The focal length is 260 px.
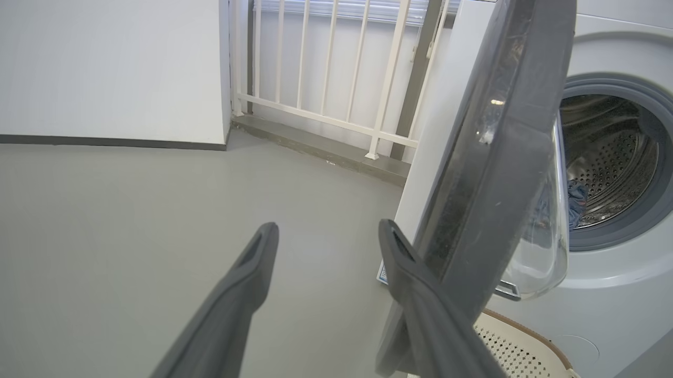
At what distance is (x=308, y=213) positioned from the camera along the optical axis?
102.1 cm

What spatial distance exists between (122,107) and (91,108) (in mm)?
149

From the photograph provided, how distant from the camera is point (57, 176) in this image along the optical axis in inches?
40.05

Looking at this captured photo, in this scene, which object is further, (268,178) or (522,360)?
(268,178)

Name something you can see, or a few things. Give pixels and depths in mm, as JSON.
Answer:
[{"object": "white wall", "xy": [105, 67], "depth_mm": 1184}, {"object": "white railing", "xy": [326, 63], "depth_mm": 1285}]

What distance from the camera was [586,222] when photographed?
0.503m

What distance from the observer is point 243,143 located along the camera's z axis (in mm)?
1611

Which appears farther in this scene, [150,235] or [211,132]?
[211,132]

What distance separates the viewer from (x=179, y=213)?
91.5 cm

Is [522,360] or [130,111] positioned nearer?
[522,360]

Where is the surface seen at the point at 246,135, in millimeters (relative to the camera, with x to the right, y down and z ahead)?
(-596, -309, 1731)

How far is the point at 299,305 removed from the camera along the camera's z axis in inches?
25.18

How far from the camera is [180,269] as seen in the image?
27.36 inches

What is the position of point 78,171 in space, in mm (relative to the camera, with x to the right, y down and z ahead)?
(-1111, -45, 1072)

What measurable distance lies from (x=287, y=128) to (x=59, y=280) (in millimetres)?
1257

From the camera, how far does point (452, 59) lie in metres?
0.450

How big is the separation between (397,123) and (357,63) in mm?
366

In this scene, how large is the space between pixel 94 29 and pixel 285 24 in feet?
2.875
